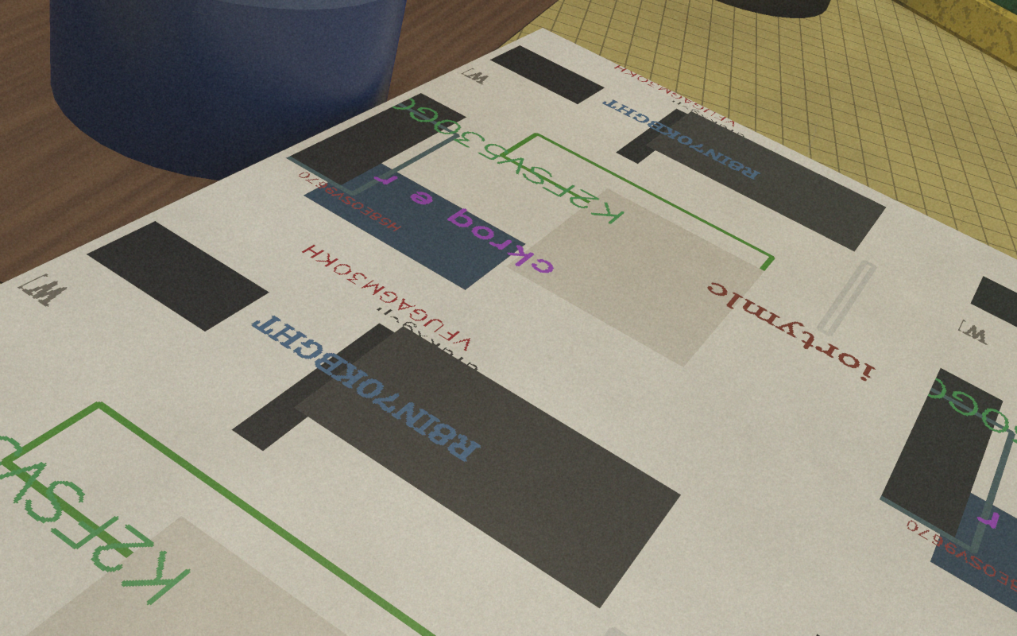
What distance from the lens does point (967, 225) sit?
0.31 meters

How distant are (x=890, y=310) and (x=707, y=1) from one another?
0.664 ft

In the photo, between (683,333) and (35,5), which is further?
(35,5)

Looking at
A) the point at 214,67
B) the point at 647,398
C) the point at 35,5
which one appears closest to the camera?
the point at 647,398

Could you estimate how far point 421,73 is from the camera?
0.29 m

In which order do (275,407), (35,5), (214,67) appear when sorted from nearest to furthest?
(275,407) < (214,67) < (35,5)

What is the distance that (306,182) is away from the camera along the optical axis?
212 mm

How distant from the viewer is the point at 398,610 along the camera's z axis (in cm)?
14.1

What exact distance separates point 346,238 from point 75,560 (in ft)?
0.27

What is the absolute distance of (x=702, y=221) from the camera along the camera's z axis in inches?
9.34

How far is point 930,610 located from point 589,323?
7.3 centimetres

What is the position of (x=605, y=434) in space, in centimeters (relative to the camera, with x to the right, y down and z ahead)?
(1.5, 1.9, 17.6)

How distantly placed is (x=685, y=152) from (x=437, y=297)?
0.308 ft

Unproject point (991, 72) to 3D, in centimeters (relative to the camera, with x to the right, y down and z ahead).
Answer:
(18.0, -9.2, 41.1)

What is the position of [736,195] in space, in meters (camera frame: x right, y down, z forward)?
(0.052, -0.028, 0.250)

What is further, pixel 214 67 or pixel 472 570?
pixel 214 67

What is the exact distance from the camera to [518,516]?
158 millimetres

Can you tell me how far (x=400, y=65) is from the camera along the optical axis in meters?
0.29

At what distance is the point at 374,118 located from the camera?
237mm

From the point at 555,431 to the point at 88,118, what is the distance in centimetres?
12.7

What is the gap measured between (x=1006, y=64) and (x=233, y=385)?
0.36 metres

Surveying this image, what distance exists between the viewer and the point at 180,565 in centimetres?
13.8

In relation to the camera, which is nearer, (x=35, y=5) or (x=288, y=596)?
(x=288, y=596)
